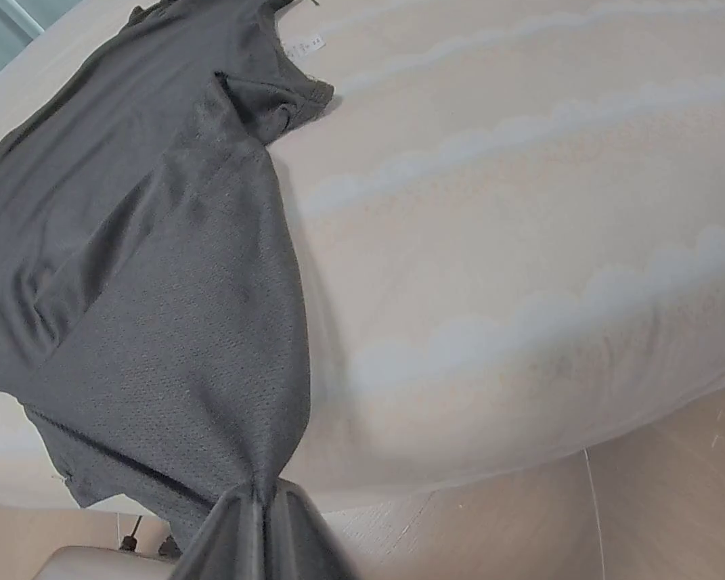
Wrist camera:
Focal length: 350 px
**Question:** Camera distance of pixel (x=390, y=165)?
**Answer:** 0.155 m

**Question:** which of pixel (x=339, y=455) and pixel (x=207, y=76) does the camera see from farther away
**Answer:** pixel (x=207, y=76)

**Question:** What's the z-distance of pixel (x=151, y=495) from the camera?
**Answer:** 0.106 m

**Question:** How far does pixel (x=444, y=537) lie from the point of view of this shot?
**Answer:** 0.440 m

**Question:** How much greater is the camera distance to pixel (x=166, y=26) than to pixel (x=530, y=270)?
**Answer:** 0.152 m

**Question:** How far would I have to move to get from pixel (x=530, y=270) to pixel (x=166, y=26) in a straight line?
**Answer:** 0.400 m

